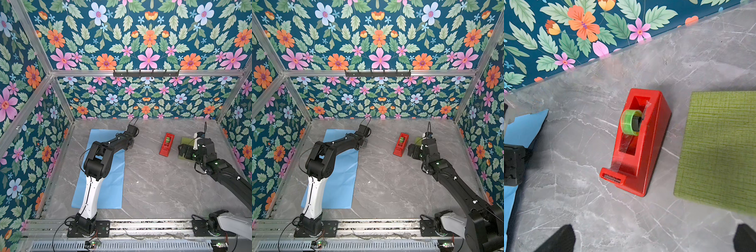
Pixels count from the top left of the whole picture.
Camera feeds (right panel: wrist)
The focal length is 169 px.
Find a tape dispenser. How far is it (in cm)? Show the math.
Pixel: (638, 144)
Edge pixels: (621, 188), (654, 90)
Span in the image = sqrt((654 - 621)**2 + (188 - 90)**2) = 103 px
Physical span ~ 14.6 cm
Depth = focal length * physical span / span in the image = 169 * 14.6 / 103 = 24.0 cm
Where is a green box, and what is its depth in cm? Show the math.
Pixel: (751, 157)
Edge pixels: (749, 91), (750, 214)
Span in the image = sqrt((750 - 749)**2 + (214 - 91)**2) = 123 px
Physical span ~ 12.9 cm
Depth = focal length * physical span / span in the image = 169 * 12.9 / 123 = 17.7 cm
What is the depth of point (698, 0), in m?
0.38
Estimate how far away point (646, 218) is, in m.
0.26
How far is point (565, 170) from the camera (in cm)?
35.6
